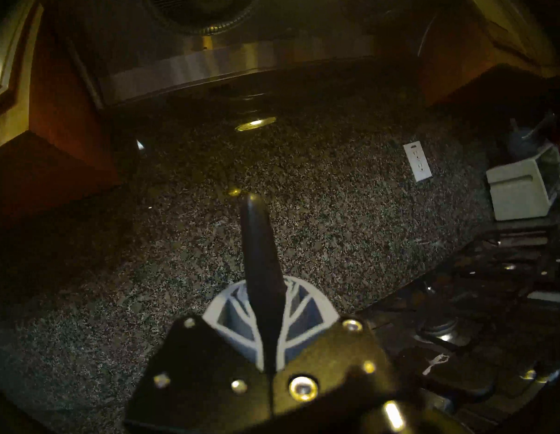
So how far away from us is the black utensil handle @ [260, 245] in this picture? About 4.2 inches
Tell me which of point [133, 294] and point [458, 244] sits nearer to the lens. Point [133, 294]
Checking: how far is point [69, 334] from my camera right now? About 15.0 inches
